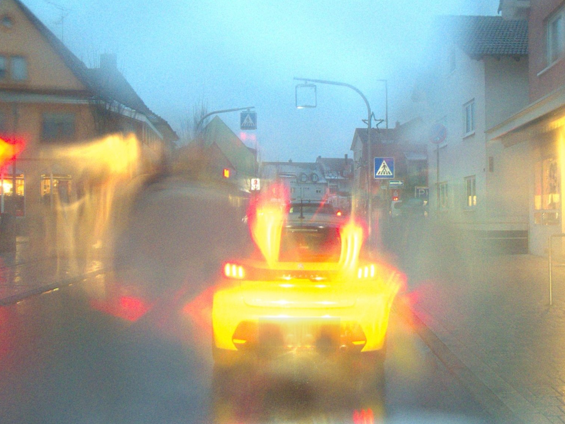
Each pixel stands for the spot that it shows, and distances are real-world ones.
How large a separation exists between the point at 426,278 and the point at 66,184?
88.8 feet

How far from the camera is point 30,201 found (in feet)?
113

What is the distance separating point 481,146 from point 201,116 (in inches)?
530

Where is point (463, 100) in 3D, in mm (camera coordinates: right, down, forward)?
(7229, -4244, 23480)

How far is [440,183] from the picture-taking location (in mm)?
27328

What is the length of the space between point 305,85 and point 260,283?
17682mm

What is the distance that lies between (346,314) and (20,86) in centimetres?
3383

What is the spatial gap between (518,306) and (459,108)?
1697 cm

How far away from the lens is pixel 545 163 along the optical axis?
15.8 metres

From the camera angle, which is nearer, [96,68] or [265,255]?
[265,255]

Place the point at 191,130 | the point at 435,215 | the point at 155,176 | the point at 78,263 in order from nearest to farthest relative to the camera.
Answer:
the point at 78,263, the point at 435,215, the point at 191,130, the point at 155,176

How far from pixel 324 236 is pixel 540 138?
12.4 meters

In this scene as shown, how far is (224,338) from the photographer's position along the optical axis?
531cm

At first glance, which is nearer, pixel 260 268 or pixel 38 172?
pixel 260 268

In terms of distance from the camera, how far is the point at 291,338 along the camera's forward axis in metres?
5.24

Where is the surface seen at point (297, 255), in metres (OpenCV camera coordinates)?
(0.14, 0.38, 5.44)

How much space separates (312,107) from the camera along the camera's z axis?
72.6 ft

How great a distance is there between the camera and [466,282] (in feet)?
36.7

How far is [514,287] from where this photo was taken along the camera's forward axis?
10.1 meters

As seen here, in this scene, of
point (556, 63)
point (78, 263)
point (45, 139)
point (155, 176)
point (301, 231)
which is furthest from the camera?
point (45, 139)

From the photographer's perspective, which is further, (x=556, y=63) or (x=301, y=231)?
(x=556, y=63)

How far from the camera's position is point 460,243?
829 inches

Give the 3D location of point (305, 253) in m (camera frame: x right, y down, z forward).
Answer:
(0.21, 0.35, 5.39)
